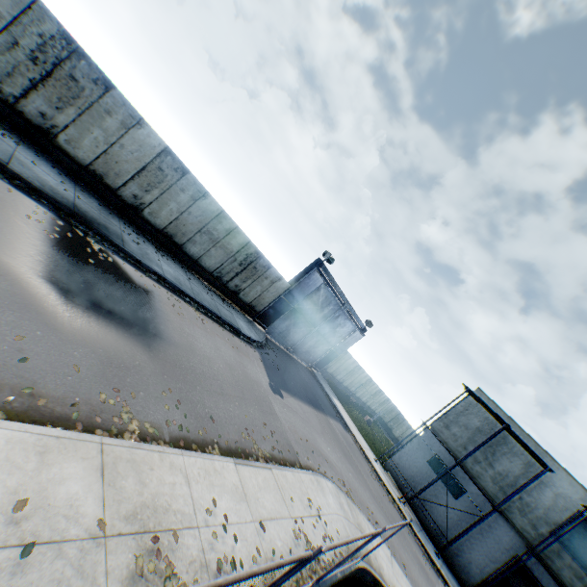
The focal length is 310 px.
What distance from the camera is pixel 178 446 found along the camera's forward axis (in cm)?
680

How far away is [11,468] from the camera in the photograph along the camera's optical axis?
3.78m

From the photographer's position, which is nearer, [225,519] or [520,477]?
[225,519]

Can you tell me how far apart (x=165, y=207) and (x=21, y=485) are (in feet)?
39.3

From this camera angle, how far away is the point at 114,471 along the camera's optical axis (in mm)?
4896

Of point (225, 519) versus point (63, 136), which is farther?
point (63, 136)

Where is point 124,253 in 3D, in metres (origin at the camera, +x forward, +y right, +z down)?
(11.10, -6.09, -1.44)

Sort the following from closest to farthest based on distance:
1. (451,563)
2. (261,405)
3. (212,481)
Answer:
(212,481) < (261,405) < (451,563)

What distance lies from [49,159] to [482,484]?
31.0m

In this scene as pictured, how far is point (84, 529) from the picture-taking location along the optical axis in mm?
4002

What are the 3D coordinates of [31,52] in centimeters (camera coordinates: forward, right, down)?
(919, -788, -724)

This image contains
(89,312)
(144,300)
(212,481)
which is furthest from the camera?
(144,300)

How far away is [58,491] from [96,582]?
1.18m

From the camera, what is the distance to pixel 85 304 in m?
7.40

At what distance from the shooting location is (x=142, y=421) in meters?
6.41

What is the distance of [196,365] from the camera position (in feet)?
33.1

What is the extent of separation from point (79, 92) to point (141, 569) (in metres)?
13.0

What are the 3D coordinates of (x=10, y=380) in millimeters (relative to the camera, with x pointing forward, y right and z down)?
(4695, -4292, 1319)

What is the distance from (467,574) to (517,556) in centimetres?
348

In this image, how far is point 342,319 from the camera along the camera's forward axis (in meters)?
25.8

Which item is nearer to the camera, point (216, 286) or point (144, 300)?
point (144, 300)

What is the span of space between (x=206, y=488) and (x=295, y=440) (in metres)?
7.28

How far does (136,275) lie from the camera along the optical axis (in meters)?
10.8
